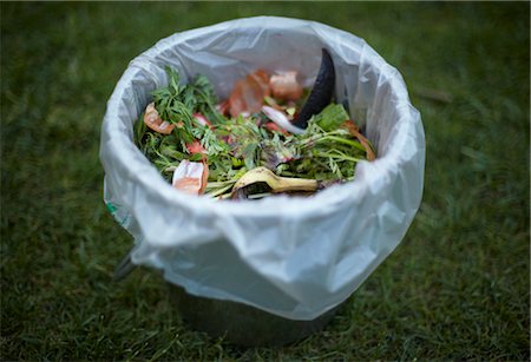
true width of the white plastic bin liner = 12.1 inches
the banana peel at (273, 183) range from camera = 35.8 inches
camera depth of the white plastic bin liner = 31.5 inches
